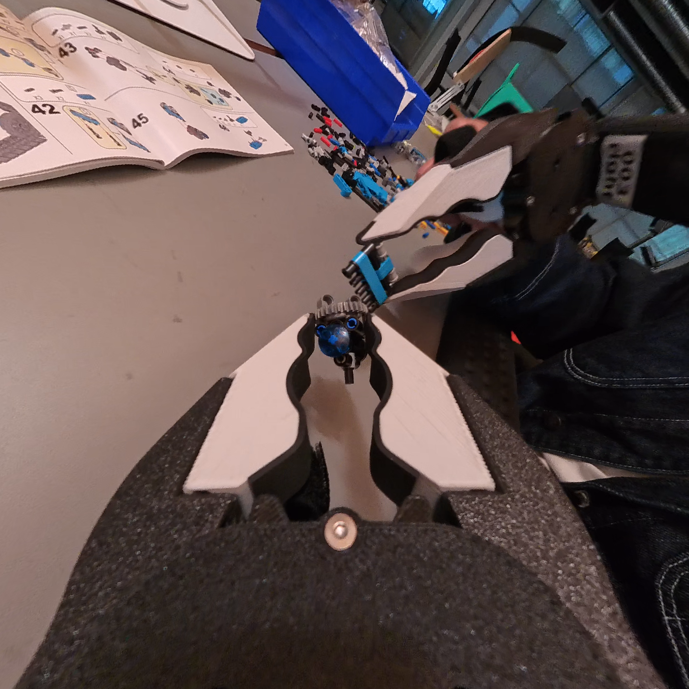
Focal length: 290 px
### which of the grey table at 149,298 and the open instruction booklet at 123,100 does the camera see from farther away
the open instruction booklet

### Is it the surface at 379,43 or the surface at 493,488 that's farther from the camera?
the surface at 379,43

### Compute the depth of the blue bin at 336,66 in camera coordinates. A rough figure will do.
47 centimetres

